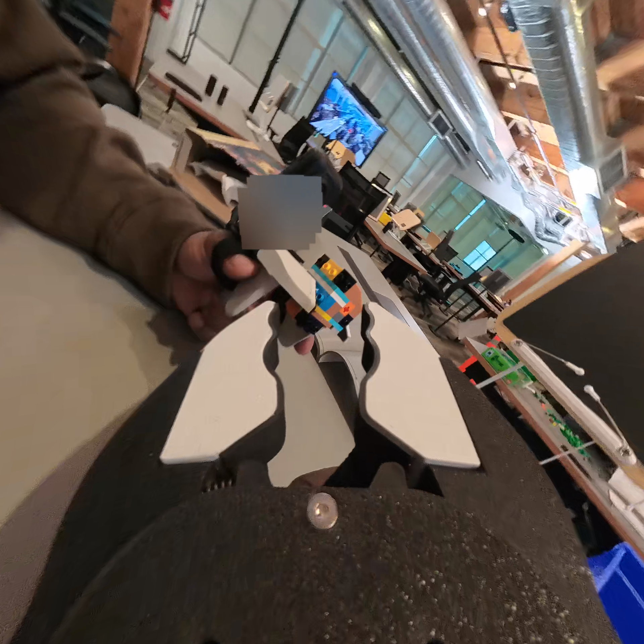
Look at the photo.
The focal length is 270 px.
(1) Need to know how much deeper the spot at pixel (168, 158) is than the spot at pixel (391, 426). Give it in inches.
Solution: approximately 17.2 inches
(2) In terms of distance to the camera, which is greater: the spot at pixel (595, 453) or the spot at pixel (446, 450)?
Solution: the spot at pixel (595, 453)
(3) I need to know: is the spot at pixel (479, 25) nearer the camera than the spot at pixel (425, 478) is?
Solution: no
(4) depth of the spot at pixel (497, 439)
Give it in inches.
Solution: approximately 2.6 inches
